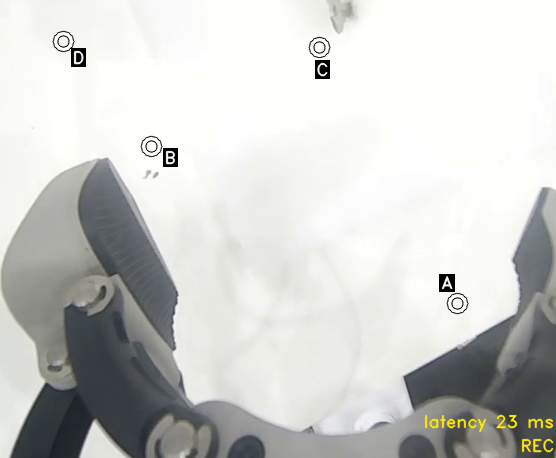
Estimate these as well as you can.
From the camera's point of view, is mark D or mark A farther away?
Mark A is further away.
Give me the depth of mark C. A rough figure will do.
The camera is 19 cm from mark C.
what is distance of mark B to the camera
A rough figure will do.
Approximately 20 cm.
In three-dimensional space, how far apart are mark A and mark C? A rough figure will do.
Straight line: 18 cm.
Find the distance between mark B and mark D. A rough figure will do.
Straight line: 6 cm.
